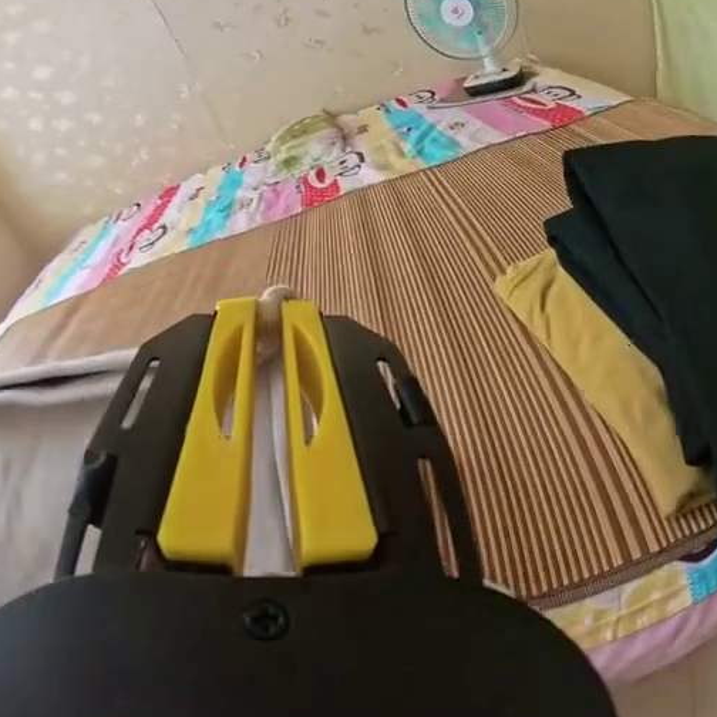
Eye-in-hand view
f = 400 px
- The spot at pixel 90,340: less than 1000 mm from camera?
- Yes.
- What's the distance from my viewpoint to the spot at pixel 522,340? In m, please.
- 0.42 m.
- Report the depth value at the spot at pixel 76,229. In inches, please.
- 58 in.
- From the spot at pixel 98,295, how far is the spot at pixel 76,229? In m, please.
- 1.01 m.
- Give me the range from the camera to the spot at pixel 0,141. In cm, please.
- 112 cm.
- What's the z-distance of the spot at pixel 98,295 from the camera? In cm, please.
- 86 cm.
